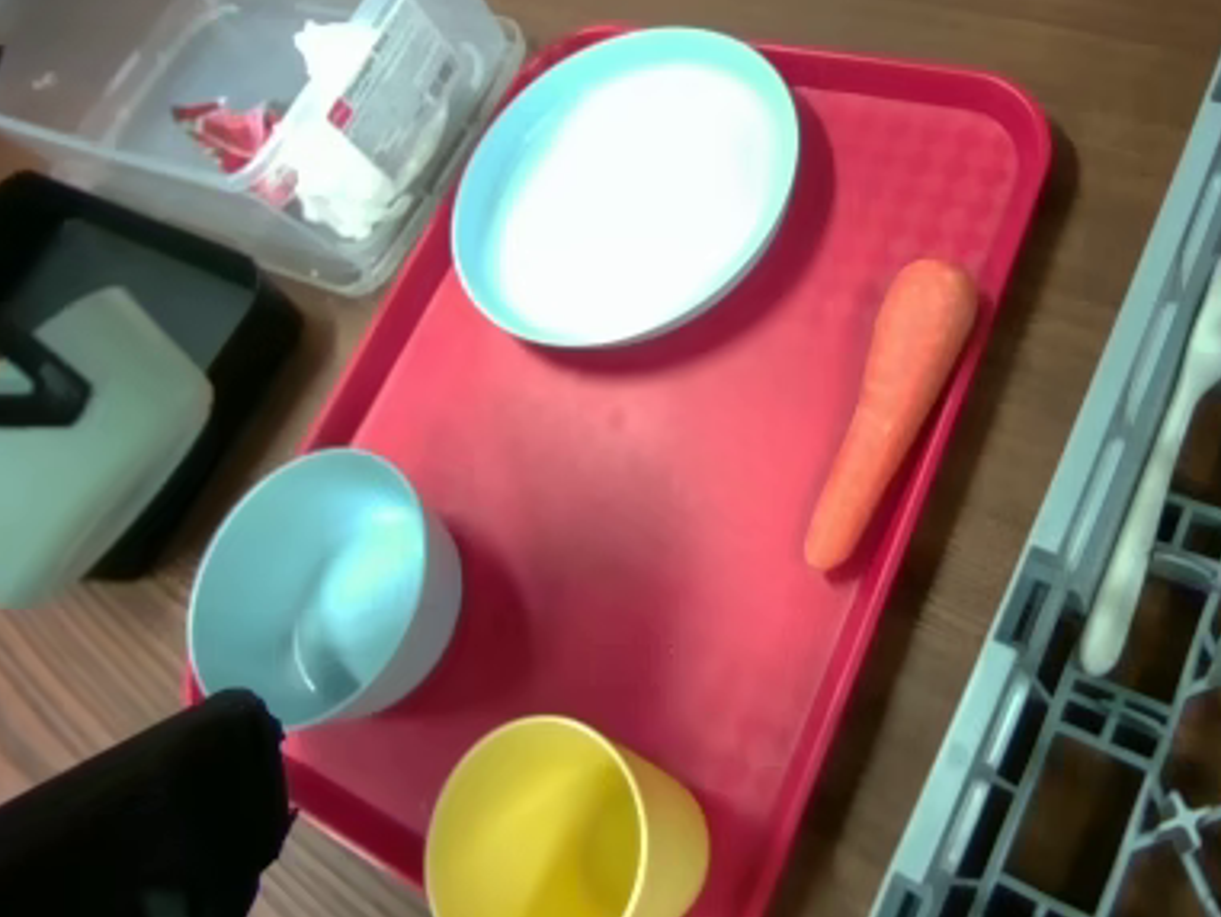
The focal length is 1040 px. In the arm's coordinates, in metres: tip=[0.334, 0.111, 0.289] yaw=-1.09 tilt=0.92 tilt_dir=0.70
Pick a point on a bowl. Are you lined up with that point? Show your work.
Bowl: pixel (328, 575)
Going straight down, the gripper lands at: (1009, 846)
Gap right in the picture ≈ -0.293 m
Gap up in the picture ≈ 0.111 m
Picture right, in the arm's axes = (cos(yaw), sin(yaw)) = (cos(-1.09), sin(-1.09)) = (0.462, -0.887)
Picture up, in the arm's axes = (-sin(yaw), cos(yaw)) = (0.887, 0.462)
Move = gap right × picture right + gap up × picture up = -0.293 × (0.462, -0.887) + 0.111 × (0.887, 0.462) = (-0.037, 0.311) m
New position = tip + move = (0.334, 0.111) + (-0.037, 0.311) = (0.297, 0.422) m
Length of the move = √((-0.037)² + 0.311²) = 0.313 m
Lined up (within 0.02 m)? 0.313 ≥ 0.02, so no
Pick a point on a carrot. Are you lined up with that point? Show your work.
Carrot: pixel (927, 306)
Going straight down, the gripper lands at: (1009, 846)
Gap right in the picture ≈ -0.013 m
Gap up in the picture ≈ 0.192 m
Picture right, in the arm's axes = (cos(yaw), sin(yaw)) = (cos(-1.09), sin(-1.09)) = (0.462, -0.887)
Picture up, in the arm's axes = (-sin(yaw), cos(yaw)) = (0.887, 0.462)
Move = gap right × picture right + gap up × picture up = -0.013 × (0.462, -0.887) + 0.192 × (0.887, 0.462) = (0.164, 0.100) m
New position = tip + move = (0.334, 0.111) + (0.164, 0.100) = (0.498, 0.211) m
Length of the move = √(0.164² + 0.100²) = 0.192 m
Lined up (within 0.02 m)? 0.192 ≥ 0.02, so no
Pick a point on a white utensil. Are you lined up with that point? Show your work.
White utensil: pixel (1219, 322)
Going straight down, the gripper lands at: (1009, 846)
Gap right in the picture ≈ 0.090 m
Gap up in the picture ≈ 0.166 m
Picture right, in the arm's axes = (cos(yaw), sin(yaw)) = (cos(-1.09), sin(-1.09)) = (0.462, -0.887)
Picture up, in the arm's axes = (-sin(yaw), cos(yaw)) = (0.887, 0.462)
Move = gap right × picture right + gap up × picture up = 0.090 × (0.462, -0.887) + 0.166 × (0.887, 0.462) = (0.189, -0.003) m
New position = tip + move = (0.334, 0.111) + (0.189, -0.003) = (0.523, 0.108) m
Length of the move = √(0.189² + (-0.003)²) = 0.189 m
Lined up (within 0.02 m)? 0.189 ≥ 0.02, so no
